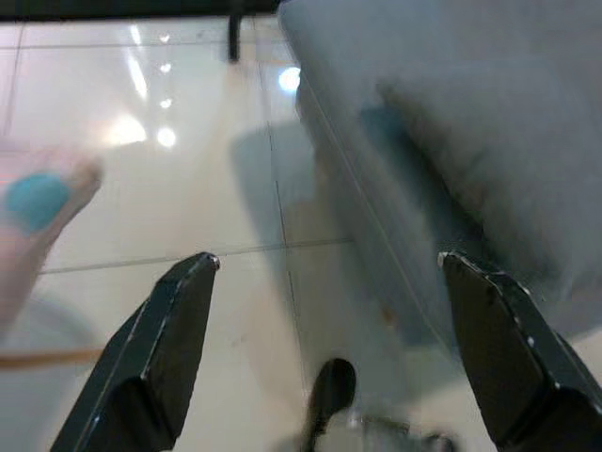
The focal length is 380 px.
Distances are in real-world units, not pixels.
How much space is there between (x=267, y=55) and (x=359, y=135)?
0.663 metres

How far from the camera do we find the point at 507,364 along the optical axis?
0.251 ft

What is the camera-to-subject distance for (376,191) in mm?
456

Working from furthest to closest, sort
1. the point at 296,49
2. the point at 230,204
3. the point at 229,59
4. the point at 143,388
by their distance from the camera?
1. the point at 229,59
2. the point at 230,204
3. the point at 296,49
4. the point at 143,388

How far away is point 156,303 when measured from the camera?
79 millimetres

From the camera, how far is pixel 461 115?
0.370 m

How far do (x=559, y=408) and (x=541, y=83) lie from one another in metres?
0.403

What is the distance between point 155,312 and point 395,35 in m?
0.549

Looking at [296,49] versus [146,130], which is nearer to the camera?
[296,49]

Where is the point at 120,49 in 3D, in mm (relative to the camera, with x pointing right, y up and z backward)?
(-466, 449, -996)

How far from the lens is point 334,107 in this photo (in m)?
0.507

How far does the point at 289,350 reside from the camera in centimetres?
72.6

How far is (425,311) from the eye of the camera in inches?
16.40

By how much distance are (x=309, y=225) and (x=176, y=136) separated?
37.3cm

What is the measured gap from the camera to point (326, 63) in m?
0.523

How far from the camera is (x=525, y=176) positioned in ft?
1.069

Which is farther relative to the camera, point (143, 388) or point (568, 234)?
point (568, 234)

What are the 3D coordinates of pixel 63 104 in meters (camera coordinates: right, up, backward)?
(-0.555, 0.276, -0.899)

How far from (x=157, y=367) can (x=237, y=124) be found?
893 mm

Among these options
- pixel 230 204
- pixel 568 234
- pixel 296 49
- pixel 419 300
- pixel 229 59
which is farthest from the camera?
pixel 229 59

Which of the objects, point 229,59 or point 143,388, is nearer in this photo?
point 143,388

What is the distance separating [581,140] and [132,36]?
1.064m

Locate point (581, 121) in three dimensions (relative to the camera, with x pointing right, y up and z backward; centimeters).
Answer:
(25.4, 9.1, -34.6)
